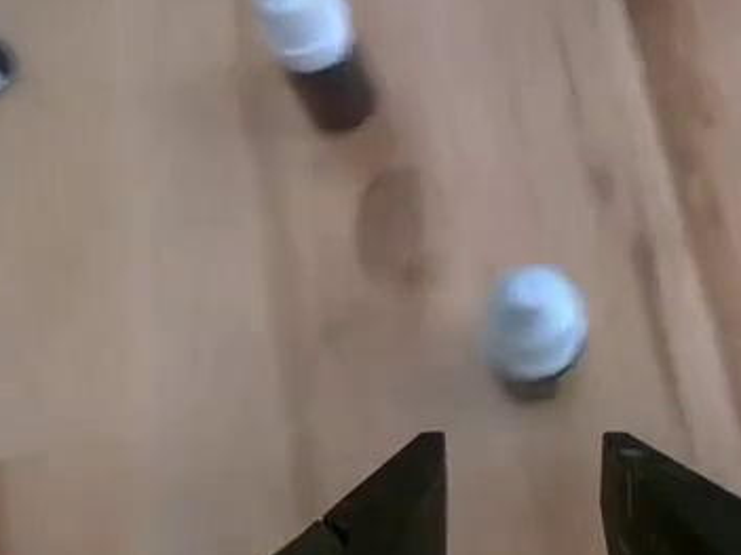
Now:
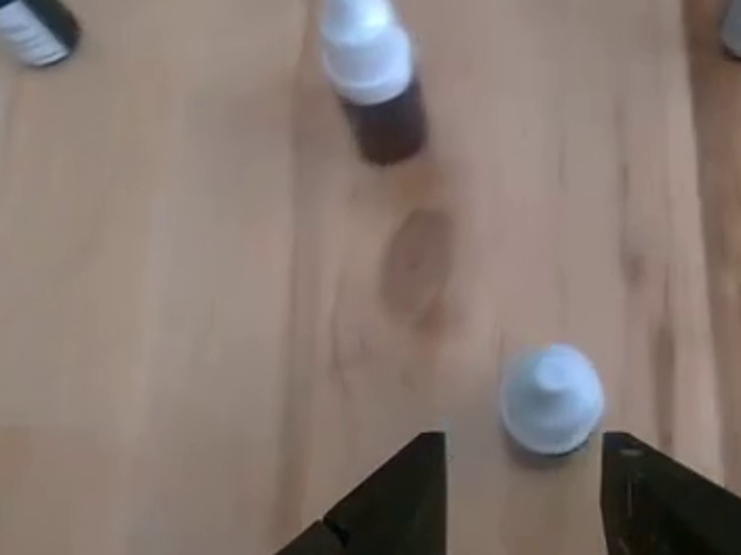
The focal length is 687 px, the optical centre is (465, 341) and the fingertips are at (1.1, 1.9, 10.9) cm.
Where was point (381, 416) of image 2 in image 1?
[380, 376]
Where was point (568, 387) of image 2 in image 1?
[547, 301]
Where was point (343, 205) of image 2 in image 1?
[307, 181]
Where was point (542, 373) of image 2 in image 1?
[519, 290]
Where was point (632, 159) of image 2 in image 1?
[579, 82]
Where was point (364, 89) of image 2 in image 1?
[307, 55]
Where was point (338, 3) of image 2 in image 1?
out of view
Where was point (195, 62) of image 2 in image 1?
[135, 67]
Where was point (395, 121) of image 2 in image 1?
[343, 86]
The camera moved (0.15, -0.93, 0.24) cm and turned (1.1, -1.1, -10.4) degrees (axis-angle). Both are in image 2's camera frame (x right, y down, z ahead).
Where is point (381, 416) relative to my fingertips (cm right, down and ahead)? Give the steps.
In image 1: (380, 376)
Lens distortion: small
Without the rotation = (380, 376) rotated by (-1.1, 1.1, 10.4) degrees = (387, 374)
Disparity in y = 374 - 416 = -42 px
Pixels from centre = 374 - 341 = 33 px
Depth = (focal length · move down - pixels from centre · move ahead) / disparity = (687 · (-0.93) - 33 · 0.24) / (-42) = (-638.91 - 7.92) / (-42) = -646.83 / (-42) = 15.4 cm
Right of the camera = (x - centre x) · depth / focal length = (381 - 465) · 15.4 / 687 = -1.9 cm
Down from the camera = (y - centre y) · depth / focal length = (416 - 341) · 15.4 / 687 = 1.7 cm
From the fingertips = (right, down, depth) - fingertips = (-1.9, 1.7, 15.4) - (1.1, 1.9, 10.9) = (-3.0, -0.2, 4.5) cm
Between the fingers? no
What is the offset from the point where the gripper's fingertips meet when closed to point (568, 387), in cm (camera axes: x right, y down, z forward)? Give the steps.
In image 1: (547, 301)
Lens distortion: small
Without the rotation = (547, 301) rotated by (-1.1, 1.1, 10.4) degrees = (565, 331)
Disparity in y = 331 - 387 = -56 px
Pixels from centre = 331 - 341 = -10 px
Depth = (focal length · move down - pixels from centre · move ahead) / disparity = (687 · (-0.93) - (-10) · 0.24) / (-56) = (-638.91 - (-2.4)) / (-56) = -636.51 / (-56) = 11.4 cm
Right of the camera = (x - centre x) · depth / focal length = (568 - 465) · 11.4 / 687 = 1.7 cm
Down from the camera = (y - centre y) · depth / focal length = (387 - 341) · 11.4 / 687 = 0.8 cm
From the fingertips = (right, down, depth) - fingertips = (1.7, 0.8, 11.4) - (1.1, 1.9, 10.9) = (0.6, -1.1, 0.5) cm
Between the fingers? maybe
